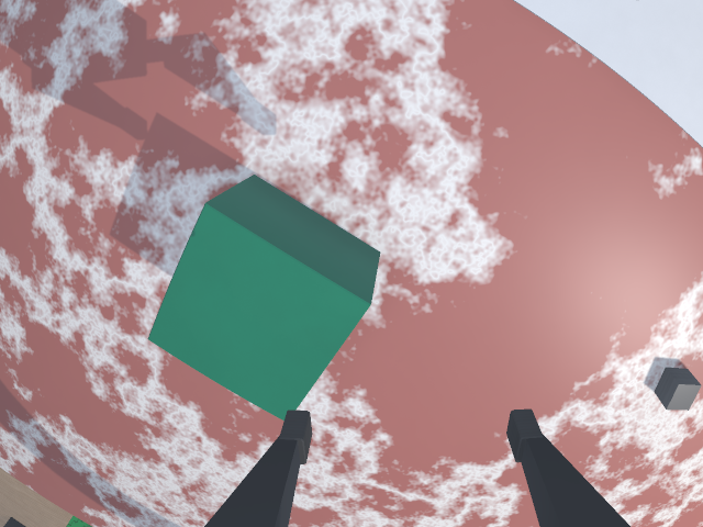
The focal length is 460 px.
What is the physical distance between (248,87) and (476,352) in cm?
26.3

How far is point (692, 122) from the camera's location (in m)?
0.26

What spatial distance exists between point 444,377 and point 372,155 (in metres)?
0.19

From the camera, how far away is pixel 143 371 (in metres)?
0.40

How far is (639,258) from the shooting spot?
12.15 inches

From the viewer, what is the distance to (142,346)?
0.39m

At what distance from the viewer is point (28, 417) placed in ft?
1.53

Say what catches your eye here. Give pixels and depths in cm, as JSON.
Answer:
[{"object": "cube", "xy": [677, 389], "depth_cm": 31.5}, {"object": "box", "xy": [265, 295], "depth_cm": 25.8}]

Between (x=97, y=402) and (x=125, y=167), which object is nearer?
(x=125, y=167)

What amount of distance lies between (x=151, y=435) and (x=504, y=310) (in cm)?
37.3

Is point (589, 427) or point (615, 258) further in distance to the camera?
point (589, 427)

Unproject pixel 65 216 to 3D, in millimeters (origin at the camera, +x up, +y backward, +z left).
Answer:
(41, -355, 254)

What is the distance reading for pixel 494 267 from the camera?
0.33 metres

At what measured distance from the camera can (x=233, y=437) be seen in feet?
1.37

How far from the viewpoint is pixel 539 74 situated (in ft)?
0.90

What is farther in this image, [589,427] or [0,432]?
[0,432]

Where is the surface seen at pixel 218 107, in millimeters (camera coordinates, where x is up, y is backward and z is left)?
(111, -308, 96)

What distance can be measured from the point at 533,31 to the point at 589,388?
0.29m
